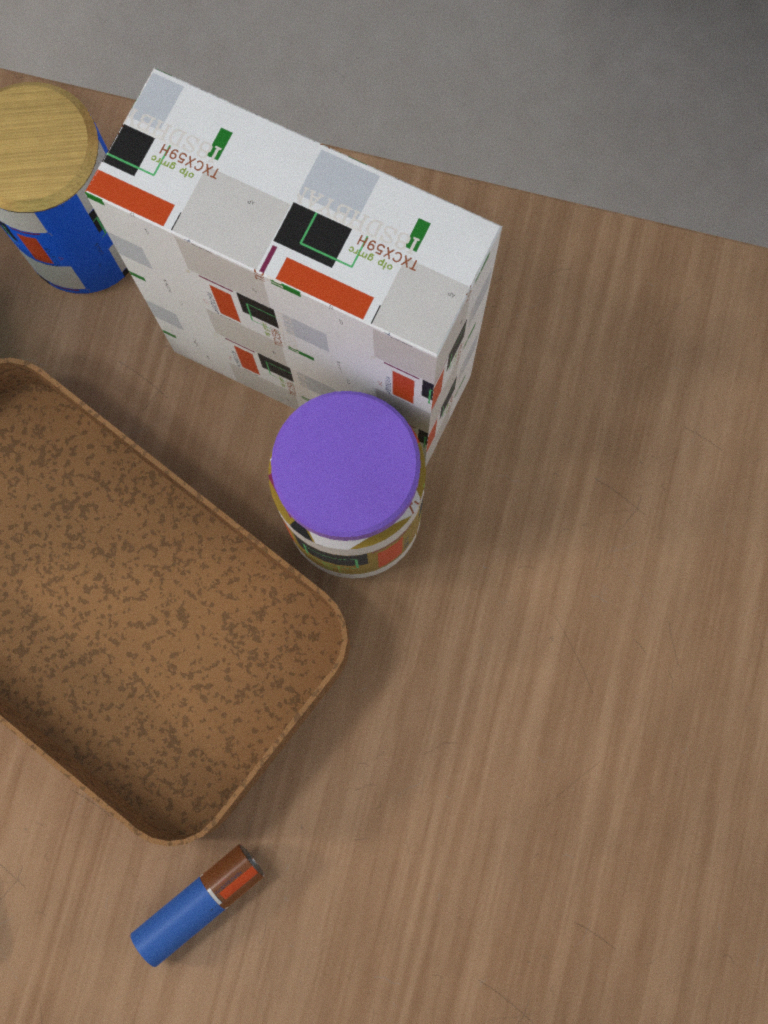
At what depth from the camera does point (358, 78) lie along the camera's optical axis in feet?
5.191

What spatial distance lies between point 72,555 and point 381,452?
8.34 inches

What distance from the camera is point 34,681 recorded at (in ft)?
2.251

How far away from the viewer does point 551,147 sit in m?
1.565

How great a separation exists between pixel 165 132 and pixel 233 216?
0.045 m

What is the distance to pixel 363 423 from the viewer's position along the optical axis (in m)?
0.577

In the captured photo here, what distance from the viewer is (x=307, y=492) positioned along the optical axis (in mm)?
572

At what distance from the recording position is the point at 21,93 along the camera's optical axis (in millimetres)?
617

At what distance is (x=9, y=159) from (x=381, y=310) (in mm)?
225

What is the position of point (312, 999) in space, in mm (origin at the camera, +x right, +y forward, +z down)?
(-36, 662, 248)

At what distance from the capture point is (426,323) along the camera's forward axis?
1.641ft

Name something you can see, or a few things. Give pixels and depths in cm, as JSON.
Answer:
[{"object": "battery", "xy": [196, 905], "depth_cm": 65.0}, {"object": "jar", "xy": [349, 483], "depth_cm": 57.3}]

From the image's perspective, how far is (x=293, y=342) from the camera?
58.0 cm

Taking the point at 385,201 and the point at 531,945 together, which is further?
the point at 531,945

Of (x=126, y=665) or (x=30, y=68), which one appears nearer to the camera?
(x=126, y=665)

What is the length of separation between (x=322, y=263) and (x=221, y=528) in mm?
230

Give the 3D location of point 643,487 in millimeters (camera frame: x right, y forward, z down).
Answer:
(141, 707, -13)

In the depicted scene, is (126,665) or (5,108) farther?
(126,665)
